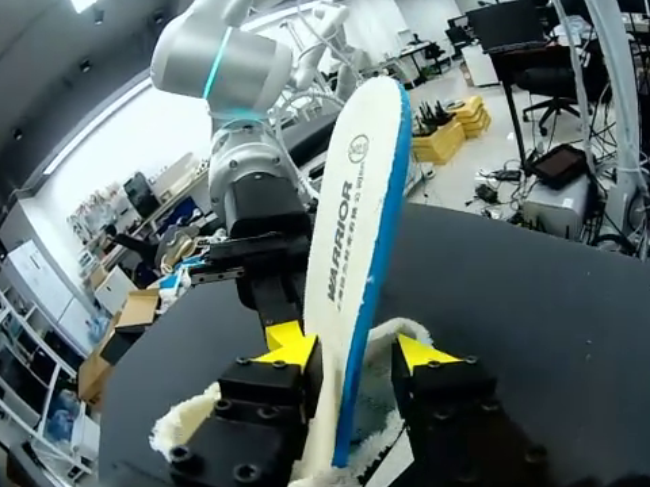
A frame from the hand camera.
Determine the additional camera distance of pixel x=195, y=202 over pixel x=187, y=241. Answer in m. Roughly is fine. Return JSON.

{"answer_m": 2.8}

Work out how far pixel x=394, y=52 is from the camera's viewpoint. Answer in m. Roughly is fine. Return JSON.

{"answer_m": 4.7}

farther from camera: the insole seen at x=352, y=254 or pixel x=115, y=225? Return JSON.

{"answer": "pixel x=115, y=225"}

